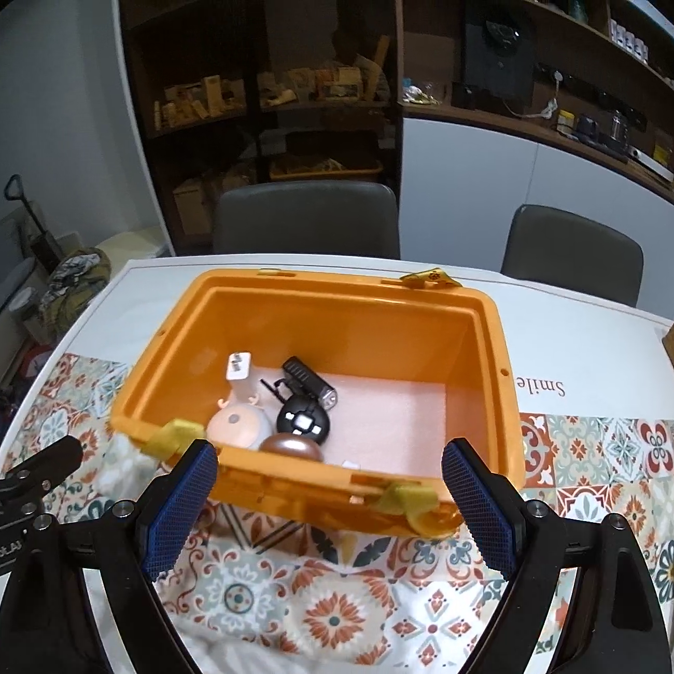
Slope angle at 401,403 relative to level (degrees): 3
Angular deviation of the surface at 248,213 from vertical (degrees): 25
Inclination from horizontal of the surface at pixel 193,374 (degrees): 89
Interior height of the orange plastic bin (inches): 5.5
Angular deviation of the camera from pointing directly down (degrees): 43
